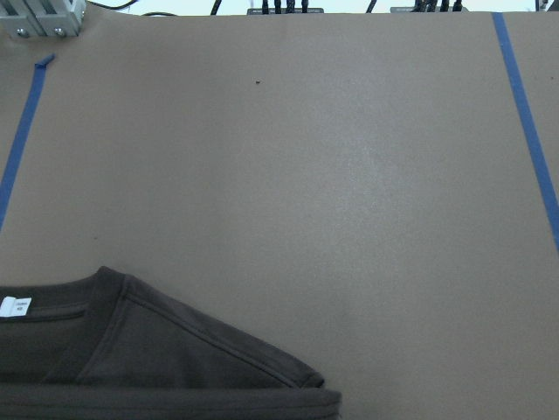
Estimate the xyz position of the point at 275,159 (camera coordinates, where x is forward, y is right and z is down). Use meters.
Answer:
(0.308, -0.004, -0.037)

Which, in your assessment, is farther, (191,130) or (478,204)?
(191,130)

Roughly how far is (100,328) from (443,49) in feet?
1.143

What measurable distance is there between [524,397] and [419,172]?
6.25 inches

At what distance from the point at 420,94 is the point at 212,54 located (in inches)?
7.08

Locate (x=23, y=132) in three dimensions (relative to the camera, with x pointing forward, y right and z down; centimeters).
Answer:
(31.9, -20.4, -6.0)

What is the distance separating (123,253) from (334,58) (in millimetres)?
234

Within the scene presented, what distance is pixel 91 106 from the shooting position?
32.9cm

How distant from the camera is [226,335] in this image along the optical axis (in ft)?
0.835

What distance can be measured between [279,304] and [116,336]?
0.105 meters

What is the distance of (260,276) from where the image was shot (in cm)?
27.2

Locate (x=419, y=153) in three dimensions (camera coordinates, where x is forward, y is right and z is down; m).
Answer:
(0.310, 0.107, -0.042)

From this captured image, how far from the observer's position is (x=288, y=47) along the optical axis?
1.163ft

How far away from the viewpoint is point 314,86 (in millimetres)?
337

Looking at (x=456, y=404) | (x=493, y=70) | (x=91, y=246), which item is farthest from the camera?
(x=493, y=70)

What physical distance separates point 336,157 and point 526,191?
0.141m

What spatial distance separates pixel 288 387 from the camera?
9.49 inches

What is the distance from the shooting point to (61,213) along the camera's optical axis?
291 millimetres

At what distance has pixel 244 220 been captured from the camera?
0.945 ft

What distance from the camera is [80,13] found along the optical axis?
13.70 inches

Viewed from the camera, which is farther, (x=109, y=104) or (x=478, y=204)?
(x=109, y=104)

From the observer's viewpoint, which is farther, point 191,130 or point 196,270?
point 191,130

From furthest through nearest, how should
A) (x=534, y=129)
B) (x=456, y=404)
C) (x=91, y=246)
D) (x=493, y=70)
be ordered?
(x=493, y=70) → (x=534, y=129) → (x=91, y=246) → (x=456, y=404)
